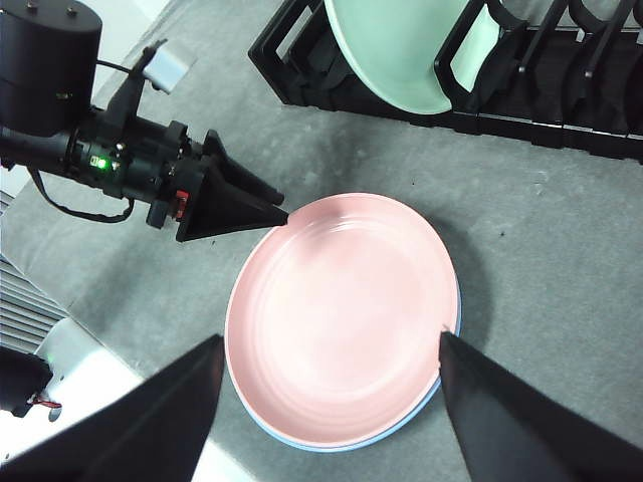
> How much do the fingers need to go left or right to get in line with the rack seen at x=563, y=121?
17.9 cm to the right.
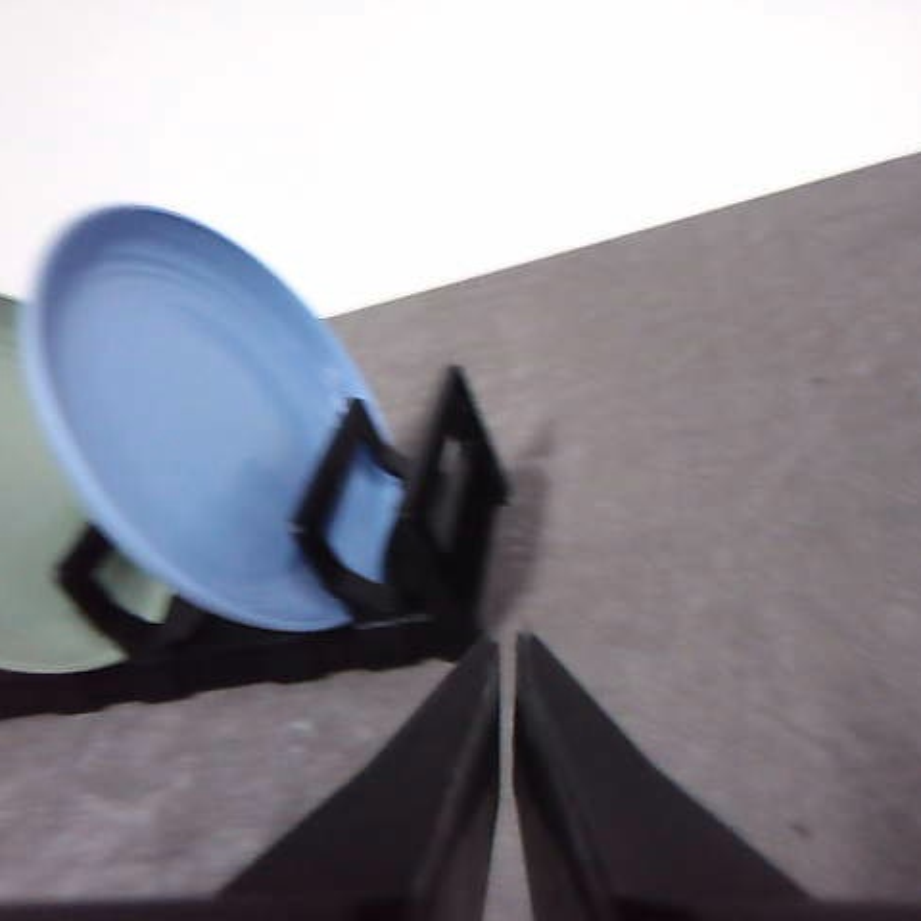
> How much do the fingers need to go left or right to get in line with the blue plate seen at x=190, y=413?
13.7 cm to the left.
